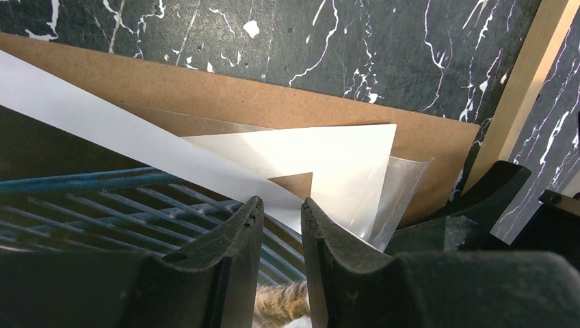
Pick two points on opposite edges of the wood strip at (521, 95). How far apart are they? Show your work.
Physical span ≈ 2.1 cm
Opposite edges: (505, 88), (534, 101)
Span in pixels = √((534 − 505)² + (101 − 88)²) = 32 px
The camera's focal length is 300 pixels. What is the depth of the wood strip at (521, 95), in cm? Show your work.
Depth = focal length × physical span / span in pixels = 300 × 2.1 / 32 = 19.7 cm
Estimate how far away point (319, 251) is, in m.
0.08
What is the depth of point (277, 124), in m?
0.14
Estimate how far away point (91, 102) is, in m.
0.10
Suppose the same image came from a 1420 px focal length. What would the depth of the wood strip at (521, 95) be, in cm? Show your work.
Depth = focal length × physical span / span in pixels = 1420 × 2.1 / 32 = 93.2 cm
